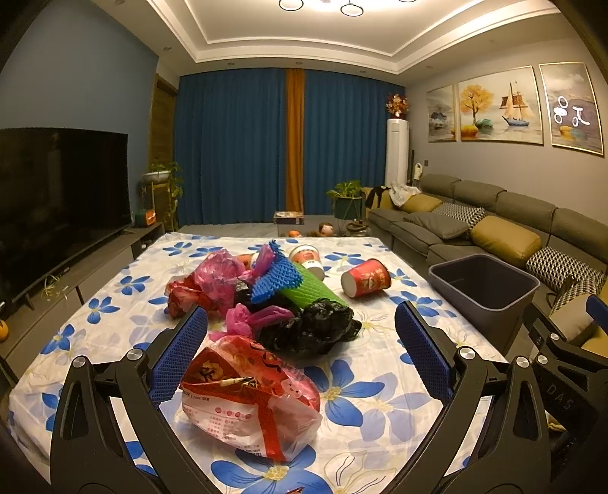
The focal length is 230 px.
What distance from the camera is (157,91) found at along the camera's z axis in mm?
2138

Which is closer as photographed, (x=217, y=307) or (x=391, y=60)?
(x=217, y=307)

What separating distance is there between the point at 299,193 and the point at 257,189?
0.632 meters

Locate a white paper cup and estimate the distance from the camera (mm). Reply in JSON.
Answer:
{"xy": [308, 258], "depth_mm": 481}

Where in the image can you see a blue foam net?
[277,277]

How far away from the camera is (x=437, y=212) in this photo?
2.090 metres

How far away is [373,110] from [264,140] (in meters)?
1.813

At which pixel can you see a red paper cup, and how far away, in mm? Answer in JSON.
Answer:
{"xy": [365, 283], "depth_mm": 425}

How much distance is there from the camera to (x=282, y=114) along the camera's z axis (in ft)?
10.003

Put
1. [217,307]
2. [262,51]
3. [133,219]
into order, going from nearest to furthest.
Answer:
[217,307], [133,219], [262,51]

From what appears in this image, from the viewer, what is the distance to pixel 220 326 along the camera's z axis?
34.5cm

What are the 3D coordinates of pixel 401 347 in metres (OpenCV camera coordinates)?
(0.152, 0.159, 0.300)

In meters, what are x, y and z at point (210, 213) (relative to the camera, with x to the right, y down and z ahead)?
(-1.399, -0.442, 3.362)

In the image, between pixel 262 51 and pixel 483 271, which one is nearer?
pixel 483 271

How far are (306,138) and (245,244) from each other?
295.2cm

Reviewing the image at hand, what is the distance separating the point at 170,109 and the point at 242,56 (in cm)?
132.2

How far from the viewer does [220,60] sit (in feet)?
7.618

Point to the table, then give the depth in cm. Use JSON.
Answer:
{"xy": [380, 410], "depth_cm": 20.0}

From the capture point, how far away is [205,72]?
104.17 inches

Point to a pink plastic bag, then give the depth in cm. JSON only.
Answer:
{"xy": [251, 319], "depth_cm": 29.6}

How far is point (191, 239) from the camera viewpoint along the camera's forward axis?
0.744 metres

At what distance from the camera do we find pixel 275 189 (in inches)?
133.72

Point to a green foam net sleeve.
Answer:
(315,289)
